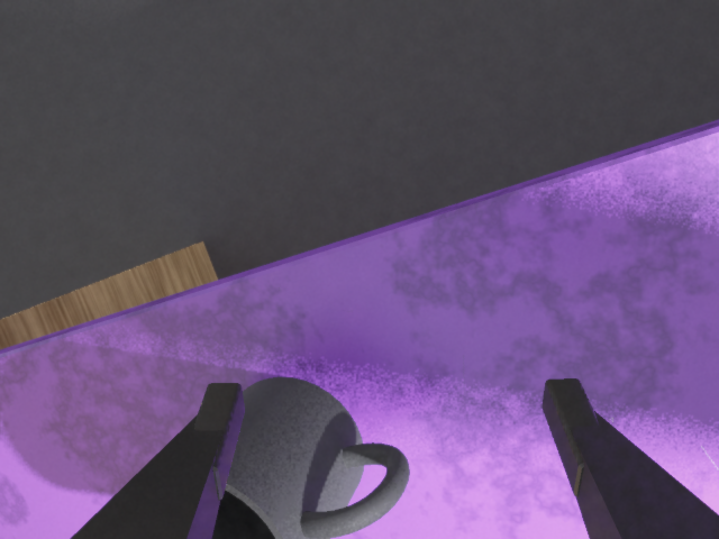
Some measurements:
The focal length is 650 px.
Tell me how far it is between the point at (x=42, y=111) and the mug at pixel (x=302, y=467). I need it in centimetres. Digits only.
114.0

If you measured from the camera, would the point at (x=51, y=284) or the mug at pixel (x=302, y=467) be closer?
mug at pixel (x=302, y=467)

I'd like the distance from the camera to the point at (x=585, y=383). I need it in centimetres. Digits only.
28.6

depth of the point at (x=454, y=316)
I need it in centimetres. Digits only.
29.6

What's the distance to the point at (x=25, y=339) from the camera position, in centimetres? Digits only.
76.3

Which has more distance from the camera: the point at (x=42, y=111) or the point at (x=499, y=124)?
point at (x=42, y=111)

Guess how far the point at (x=677, y=28) is from the lens. I need it in centimetres. Digits only.
86.5

